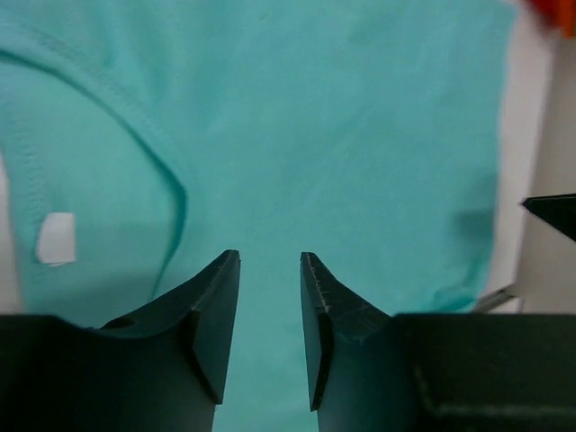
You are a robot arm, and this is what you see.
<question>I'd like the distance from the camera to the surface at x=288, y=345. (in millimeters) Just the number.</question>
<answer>294</answer>
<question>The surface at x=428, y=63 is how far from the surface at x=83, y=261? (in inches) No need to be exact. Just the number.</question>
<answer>14</answer>
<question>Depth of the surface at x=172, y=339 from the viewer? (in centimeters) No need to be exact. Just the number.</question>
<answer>7</answer>
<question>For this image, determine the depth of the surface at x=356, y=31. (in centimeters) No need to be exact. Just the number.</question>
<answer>28</answer>
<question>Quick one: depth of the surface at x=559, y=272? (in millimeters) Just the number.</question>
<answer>676</answer>
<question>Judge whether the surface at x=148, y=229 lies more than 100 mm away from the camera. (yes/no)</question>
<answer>Yes.</answer>
